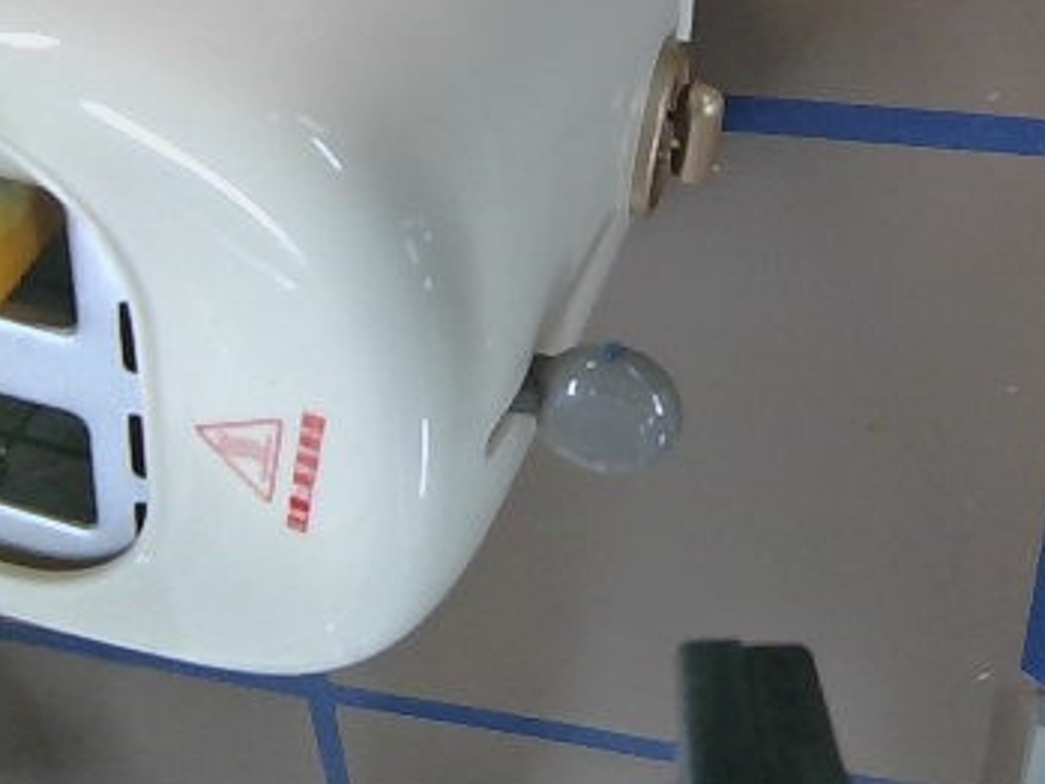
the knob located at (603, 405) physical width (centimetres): 2.3
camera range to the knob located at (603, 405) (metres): 0.220
